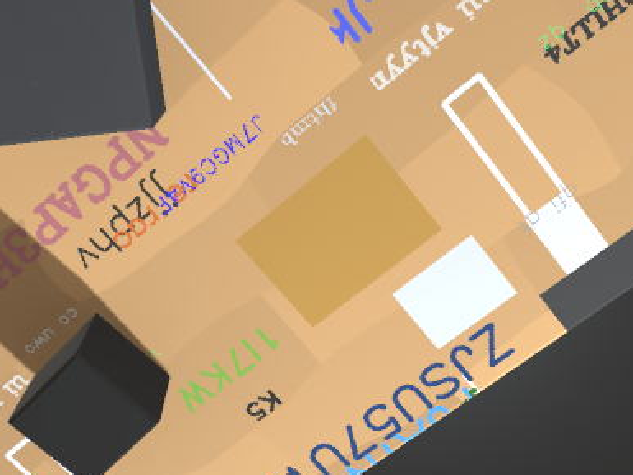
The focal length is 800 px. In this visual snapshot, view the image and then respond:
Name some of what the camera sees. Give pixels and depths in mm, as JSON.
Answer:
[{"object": "cube", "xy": [92, 401], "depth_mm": 206}, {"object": "block", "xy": [45, 13], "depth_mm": 176}]

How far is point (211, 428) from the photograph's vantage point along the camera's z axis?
0.244m

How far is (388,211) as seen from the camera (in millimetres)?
227

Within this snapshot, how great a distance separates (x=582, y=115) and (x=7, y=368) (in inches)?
7.05

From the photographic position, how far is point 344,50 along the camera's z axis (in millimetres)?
214

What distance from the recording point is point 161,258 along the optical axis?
0.227m

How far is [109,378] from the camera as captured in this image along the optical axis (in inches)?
8.10

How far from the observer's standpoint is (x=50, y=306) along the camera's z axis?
9.00 inches

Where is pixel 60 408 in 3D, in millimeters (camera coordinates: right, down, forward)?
(-68, 46, 206)

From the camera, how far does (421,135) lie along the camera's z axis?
0.222 meters

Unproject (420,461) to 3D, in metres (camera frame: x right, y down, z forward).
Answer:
(0.145, 0.315, 1.130)

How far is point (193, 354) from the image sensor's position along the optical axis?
23.6 cm
